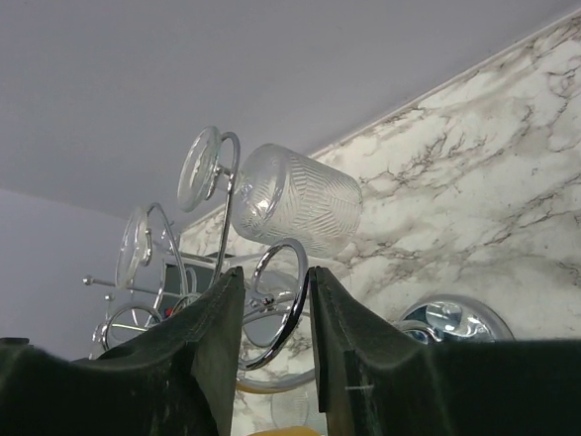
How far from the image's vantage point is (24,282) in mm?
869

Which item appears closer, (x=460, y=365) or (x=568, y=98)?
(x=460, y=365)

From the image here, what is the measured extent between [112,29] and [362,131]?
38.9 centimetres

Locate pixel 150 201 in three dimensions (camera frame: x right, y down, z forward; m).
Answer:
(-0.347, -0.041, 0.966)

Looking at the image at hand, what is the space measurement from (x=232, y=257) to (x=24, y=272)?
0.48 metres

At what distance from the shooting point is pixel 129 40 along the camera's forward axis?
1.661 ft

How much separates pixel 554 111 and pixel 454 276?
0.693ft

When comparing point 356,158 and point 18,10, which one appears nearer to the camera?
point 18,10

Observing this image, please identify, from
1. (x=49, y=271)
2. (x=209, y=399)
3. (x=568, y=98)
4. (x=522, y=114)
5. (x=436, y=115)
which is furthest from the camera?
(x=49, y=271)

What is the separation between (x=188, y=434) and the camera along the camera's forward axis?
0.07 m

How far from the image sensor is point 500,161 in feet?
1.47

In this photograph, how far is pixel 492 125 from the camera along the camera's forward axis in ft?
1.54

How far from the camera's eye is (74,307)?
3.021 feet

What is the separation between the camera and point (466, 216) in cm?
46.2

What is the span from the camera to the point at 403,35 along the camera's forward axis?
19.00 inches

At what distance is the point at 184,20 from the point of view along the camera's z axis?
0.48m

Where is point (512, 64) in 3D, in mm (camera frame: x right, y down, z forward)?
(272, -188, 471)

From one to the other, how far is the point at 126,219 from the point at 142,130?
0.45 m

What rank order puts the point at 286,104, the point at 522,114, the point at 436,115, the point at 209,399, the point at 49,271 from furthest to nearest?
1. the point at 49,271
2. the point at 286,104
3. the point at 436,115
4. the point at 522,114
5. the point at 209,399

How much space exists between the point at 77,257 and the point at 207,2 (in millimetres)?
750

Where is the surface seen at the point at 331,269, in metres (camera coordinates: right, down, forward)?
(0.064, 0.080, 0.612)

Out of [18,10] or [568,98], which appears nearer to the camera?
[568,98]

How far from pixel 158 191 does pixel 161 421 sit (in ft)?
2.98
